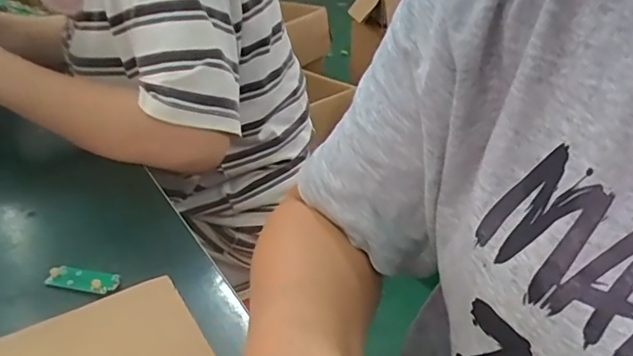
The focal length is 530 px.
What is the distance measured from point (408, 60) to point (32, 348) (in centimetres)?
27.0

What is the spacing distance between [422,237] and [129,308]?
189mm

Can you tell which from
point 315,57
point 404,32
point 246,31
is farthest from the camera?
point 315,57

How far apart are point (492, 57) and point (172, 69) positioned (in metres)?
0.337

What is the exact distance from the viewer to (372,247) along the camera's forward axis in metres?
0.304

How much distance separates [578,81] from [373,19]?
2241 mm

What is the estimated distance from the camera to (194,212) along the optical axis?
685mm

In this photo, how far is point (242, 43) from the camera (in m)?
0.603

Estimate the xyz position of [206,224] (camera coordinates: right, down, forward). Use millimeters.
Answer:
(-143, 61, 685)

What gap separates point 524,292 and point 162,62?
39.5 centimetres

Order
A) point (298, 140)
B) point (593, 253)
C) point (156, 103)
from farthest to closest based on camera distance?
1. point (298, 140)
2. point (156, 103)
3. point (593, 253)

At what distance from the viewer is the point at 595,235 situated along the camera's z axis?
0.577ft

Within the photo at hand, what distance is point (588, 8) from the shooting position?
18.5 centimetres

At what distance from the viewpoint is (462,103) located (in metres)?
0.228

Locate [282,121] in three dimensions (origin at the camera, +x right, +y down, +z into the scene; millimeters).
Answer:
(-46, -76, 714)

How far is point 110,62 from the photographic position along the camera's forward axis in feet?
1.916

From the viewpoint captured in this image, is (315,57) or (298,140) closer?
(298,140)

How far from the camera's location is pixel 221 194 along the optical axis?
690 millimetres

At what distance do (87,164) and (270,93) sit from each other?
0.807 feet

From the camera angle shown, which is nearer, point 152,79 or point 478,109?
point 478,109

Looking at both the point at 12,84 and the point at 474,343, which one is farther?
the point at 12,84

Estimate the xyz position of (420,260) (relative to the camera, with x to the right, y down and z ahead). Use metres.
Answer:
(0.063, 0.050, 0.320)

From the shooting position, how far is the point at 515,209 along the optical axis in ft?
0.673
